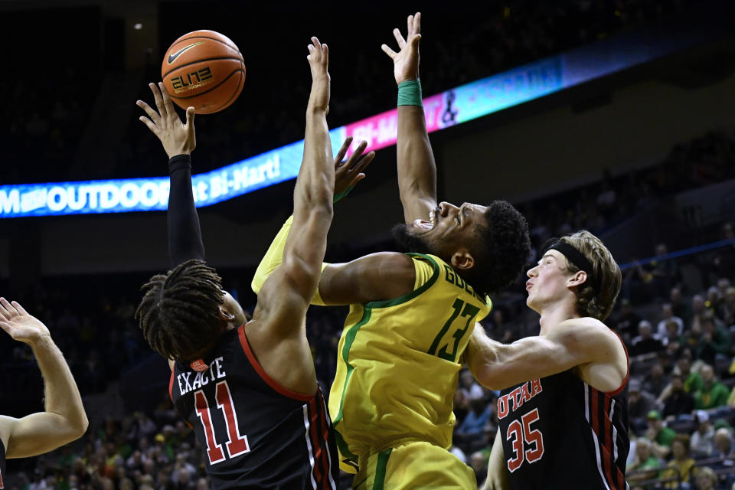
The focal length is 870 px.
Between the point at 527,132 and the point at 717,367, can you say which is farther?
the point at 527,132

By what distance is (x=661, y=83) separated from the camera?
1703 cm

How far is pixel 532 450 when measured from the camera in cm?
357

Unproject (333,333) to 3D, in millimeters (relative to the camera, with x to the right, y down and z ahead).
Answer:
(-641, 1663, 16406)

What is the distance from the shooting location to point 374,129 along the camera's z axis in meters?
17.3

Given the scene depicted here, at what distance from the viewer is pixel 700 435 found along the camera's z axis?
8422 mm

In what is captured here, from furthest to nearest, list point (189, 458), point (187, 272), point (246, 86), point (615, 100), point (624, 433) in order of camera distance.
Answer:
point (246, 86)
point (615, 100)
point (189, 458)
point (624, 433)
point (187, 272)

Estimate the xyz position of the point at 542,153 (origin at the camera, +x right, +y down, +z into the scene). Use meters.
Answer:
(3.77, -1.97, 18.81)

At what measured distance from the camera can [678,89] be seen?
1683 cm

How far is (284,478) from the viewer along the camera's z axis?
286 cm

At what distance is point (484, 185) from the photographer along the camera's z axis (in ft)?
65.1

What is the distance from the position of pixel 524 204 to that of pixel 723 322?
28.3 ft

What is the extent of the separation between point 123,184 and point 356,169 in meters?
16.3

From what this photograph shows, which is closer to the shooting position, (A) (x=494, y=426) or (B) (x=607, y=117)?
(A) (x=494, y=426)

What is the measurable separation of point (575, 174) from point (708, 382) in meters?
9.52

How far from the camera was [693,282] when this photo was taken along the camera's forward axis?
39.0 feet

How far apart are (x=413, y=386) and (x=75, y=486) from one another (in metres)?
11.9

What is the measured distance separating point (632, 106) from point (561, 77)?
2684mm

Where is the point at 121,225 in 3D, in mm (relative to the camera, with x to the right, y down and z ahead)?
(-6247, -495, 22141)

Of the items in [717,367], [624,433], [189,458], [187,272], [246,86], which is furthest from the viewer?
[246,86]

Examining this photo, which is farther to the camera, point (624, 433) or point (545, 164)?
point (545, 164)

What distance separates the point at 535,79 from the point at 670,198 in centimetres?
325

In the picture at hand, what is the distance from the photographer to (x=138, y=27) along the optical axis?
2419cm
